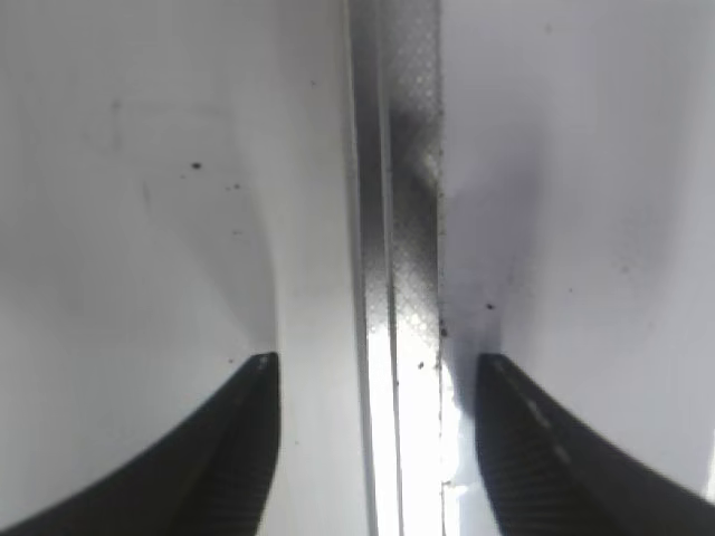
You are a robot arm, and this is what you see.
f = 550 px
depth of point 422,250 - 12.5 centimetres
range to point 73,310 - 13.3 centimetres
depth of point 600,355 - 13.6 centimetres
depth of point 420,169 - 12.0 centimetres
